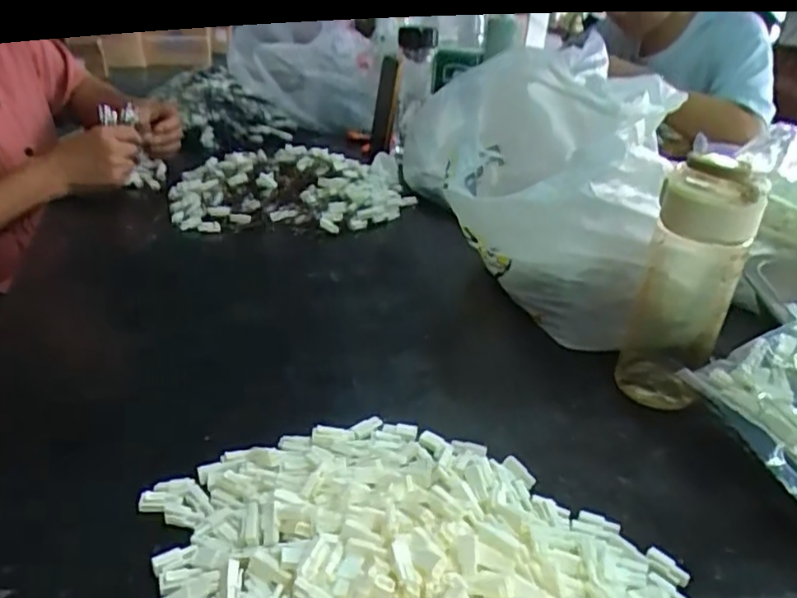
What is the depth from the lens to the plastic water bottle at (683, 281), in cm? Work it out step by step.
Edges: (727, 155), (645, 406)
Real span across the line of sight: about 21.0 cm
Apparent span = sqrt((727 - 645)^2 + (406 - 155)^2) = 264 px
Focal length: about 650 px
Depth = focal length * real span / apparent span = 650 * 21.0 / 264 = 51.7 cm
